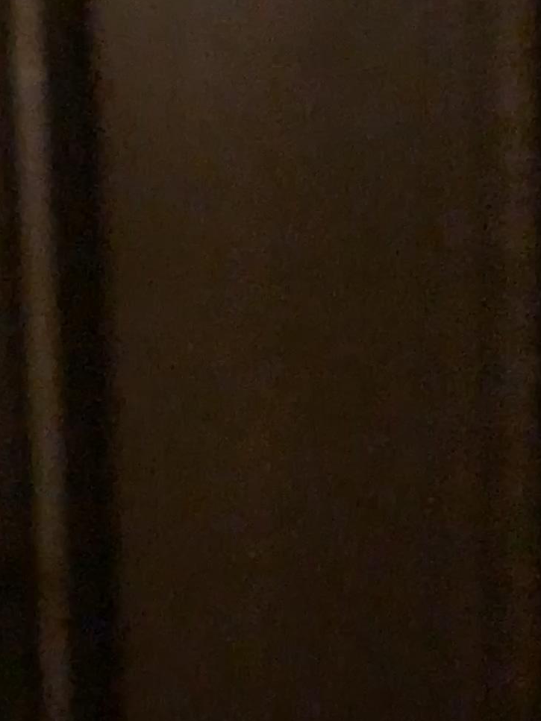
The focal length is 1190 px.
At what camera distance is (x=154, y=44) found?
0.78m

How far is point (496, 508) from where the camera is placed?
0.61 metres

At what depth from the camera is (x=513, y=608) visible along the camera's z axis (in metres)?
0.59

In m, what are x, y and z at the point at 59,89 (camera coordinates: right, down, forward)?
(-0.15, -0.20, 0.88)

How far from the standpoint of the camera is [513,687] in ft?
1.94

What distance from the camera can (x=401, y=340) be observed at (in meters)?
0.64

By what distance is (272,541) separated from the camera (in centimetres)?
75

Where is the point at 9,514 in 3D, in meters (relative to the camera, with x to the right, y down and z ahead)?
(-0.22, 0.13, 1.02)

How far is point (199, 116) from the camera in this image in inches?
29.3

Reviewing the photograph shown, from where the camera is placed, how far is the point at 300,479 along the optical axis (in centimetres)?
70

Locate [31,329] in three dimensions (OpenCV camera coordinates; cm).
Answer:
(-18, -2, 90)

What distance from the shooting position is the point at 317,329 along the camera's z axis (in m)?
0.67
